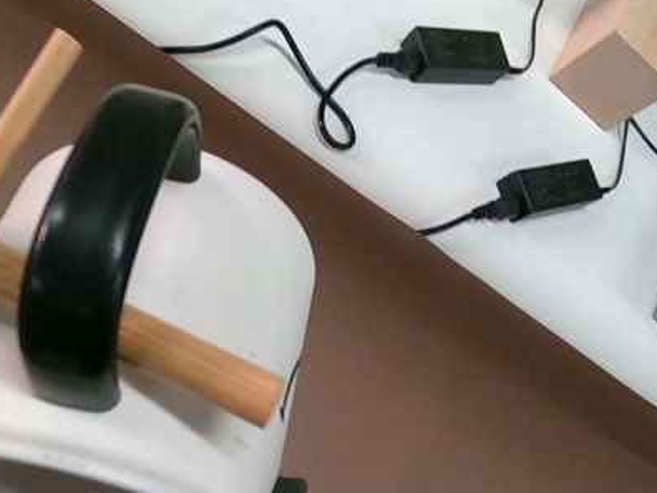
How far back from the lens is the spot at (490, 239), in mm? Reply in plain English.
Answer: 623 mm or so.
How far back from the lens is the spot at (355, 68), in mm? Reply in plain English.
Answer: 612 mm or so.
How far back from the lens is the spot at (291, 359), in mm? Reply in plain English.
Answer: 154 mm or so.
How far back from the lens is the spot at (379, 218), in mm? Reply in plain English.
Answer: 556 mm or so.
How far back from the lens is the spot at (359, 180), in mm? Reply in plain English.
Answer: 573 mm or so.
